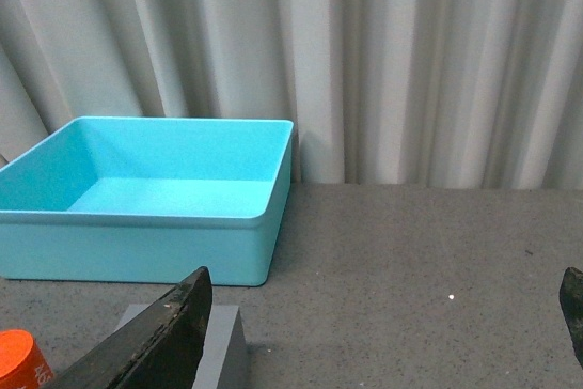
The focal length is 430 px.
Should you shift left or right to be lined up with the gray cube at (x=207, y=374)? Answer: Left.
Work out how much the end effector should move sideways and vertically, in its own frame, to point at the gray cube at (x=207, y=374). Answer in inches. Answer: 3.9 inches to the left, 7.4 inches down.
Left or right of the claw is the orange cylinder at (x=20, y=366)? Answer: Left.
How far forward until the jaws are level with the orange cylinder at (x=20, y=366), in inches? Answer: 4.4 inches.
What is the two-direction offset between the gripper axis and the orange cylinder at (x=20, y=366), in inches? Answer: 9.1 inches to the left, 7.3 inches down.
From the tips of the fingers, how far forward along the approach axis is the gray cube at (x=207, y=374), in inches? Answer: 4.2 inches.
